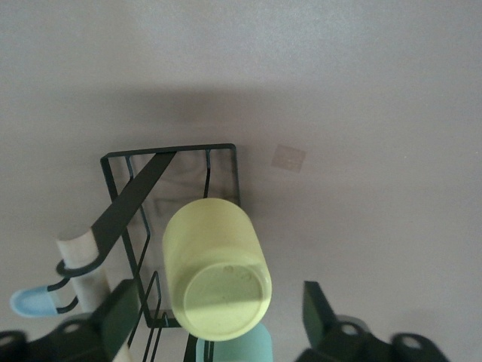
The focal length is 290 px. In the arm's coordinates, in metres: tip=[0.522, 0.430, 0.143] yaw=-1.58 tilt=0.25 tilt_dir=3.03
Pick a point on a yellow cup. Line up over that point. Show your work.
Yellow cup: pixel (215, 271)
Spot straight below the gripper: (223, 288)
Error right in the picture ≈ -0.004 m
Error up in the picture ≈ 0.012 m
Picture right, in the arm's axes = (cos(yaw), sin(yaw)) = (cos(-1.58), sin(-1.58)) = (-0.009, -1.000)
Picture up, in the arm's axes = (-sin(yaw), cos(yaw)) = (1.000, -0.009)
Move = error right × picture right + error up × picture up = -0.004 × (-0.009, -1.000) + 0.012 × (1.000, -0.009) = (0.012, 0.004) m
New position = tip + move = (0.522, 0.430) + (0.012, 0.004) = (0.534, 0.434) m
Length of the move = √(0.012² + 0.004²) = 0.013 m
Lined up to begin with (within 0.02 m)? 0.013 < 0.02, so yes
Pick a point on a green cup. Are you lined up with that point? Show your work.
Green cup: pixel (235, 349)
Spot straight below the gripper: (223, 288)
Error right in the picture ≈ 0.003 m
Error up in the picture ≈ -0.107 m
Picture right, in the arm's axes = (cos(yaw), sin(yaw)) = (cos(-1.58), sin(-1.58)) = (-0.009, -1.000)
Picture up, in the arm's axes = (-sin(yaw), cos(yaw)) = (1.000, -0.009)
Move = error right × picture right + error up × picture up = 0.003 × (-0.009, -1.000) + (-0.107) × (1.000, -0.009) = (-0.107, -0.002) m
New position = tip + move = (0.522, 0.430) + (-0.107, -0.002) = (0.415, 0.428) m
Length of the move = √((-0.107)² + (-0.002)²) = 0.107 m
Lined up (within 0.02 m)? 0.107 ≥ 0.02, so no
